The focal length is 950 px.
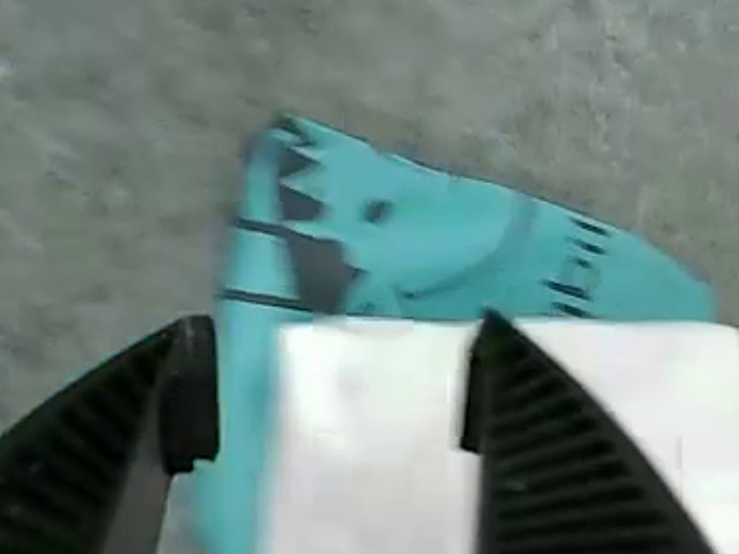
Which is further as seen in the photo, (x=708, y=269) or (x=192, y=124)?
(x=708, y=269)

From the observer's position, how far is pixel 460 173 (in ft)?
1.05

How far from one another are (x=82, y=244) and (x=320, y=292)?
0.07m

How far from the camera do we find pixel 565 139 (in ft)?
1.12

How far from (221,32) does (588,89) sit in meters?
0.14

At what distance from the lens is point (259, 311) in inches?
10.41

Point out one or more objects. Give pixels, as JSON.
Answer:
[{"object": "teal cloth shirt", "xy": [448, 233]}]

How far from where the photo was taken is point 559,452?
4.20 inches

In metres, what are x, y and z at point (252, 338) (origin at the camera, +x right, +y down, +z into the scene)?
(-0.032, 0.017, 0.262)

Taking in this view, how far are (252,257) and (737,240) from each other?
202 mm

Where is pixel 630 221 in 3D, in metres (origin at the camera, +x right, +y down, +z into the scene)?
(0.092, -0.020, 0.353)

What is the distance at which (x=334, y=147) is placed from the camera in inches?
10.99

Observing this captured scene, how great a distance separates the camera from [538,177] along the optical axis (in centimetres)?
33.4

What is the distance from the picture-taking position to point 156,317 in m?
0.27

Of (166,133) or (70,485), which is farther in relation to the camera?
(166,133)

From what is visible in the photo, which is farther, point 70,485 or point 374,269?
point 374,269

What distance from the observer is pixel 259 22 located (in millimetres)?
284
